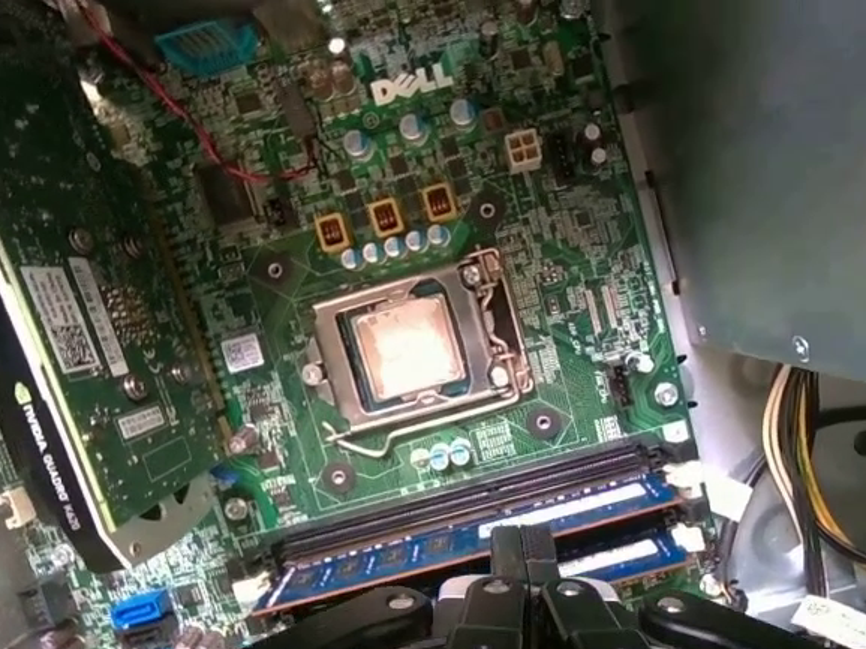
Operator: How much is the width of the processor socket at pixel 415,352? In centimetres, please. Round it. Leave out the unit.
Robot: 5
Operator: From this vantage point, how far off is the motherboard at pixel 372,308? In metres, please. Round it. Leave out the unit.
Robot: 0.20
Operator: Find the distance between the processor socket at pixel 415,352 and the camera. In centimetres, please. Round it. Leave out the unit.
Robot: 20
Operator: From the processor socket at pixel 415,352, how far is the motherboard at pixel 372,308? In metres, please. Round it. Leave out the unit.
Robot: 0.02
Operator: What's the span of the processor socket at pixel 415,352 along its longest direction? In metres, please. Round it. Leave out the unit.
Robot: 0.07
